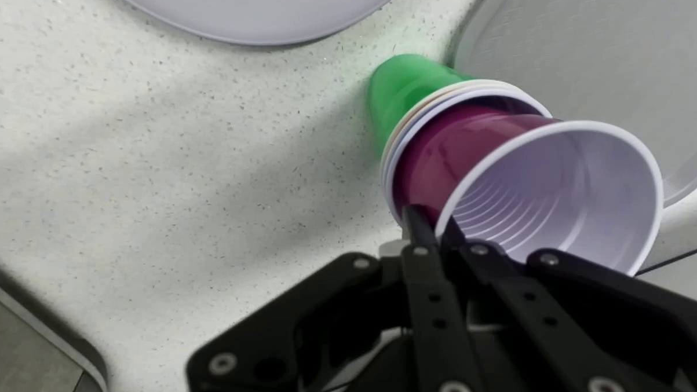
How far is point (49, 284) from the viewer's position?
1.240 feet

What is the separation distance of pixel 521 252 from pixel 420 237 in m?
0.084

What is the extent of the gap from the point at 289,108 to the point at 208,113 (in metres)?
0.059

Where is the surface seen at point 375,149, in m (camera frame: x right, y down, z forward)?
(0.022, -0.039, 0.352)

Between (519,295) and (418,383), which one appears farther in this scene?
(519,295)

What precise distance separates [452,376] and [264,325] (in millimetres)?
44

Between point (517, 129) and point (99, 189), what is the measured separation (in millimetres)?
316

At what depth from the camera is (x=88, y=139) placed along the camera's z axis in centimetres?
31.0

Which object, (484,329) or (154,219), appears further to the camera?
(154,219)

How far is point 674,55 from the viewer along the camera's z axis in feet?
1.142

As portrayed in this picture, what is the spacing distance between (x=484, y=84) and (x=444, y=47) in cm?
13.5

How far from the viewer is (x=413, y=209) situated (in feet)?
0.531

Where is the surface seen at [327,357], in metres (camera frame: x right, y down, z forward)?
(-0.005, 0.042, 0.110)

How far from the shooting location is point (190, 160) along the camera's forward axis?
0.332m

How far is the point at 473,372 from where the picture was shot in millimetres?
74

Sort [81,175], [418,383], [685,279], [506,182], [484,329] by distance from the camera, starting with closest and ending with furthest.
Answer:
[418,383], [484,329], [506,182], [81,175], [685,279]

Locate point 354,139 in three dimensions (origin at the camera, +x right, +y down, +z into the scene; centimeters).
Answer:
(0.5, -4.6, 34.4)

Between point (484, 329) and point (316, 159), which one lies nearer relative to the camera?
point (484, 329)

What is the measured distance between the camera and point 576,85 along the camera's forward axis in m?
0.349

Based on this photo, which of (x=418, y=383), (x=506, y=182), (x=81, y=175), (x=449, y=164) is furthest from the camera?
(x=81, y=175)

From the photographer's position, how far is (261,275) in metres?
0.410

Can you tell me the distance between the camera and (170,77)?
29.5cm

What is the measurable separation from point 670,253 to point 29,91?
63.2cm
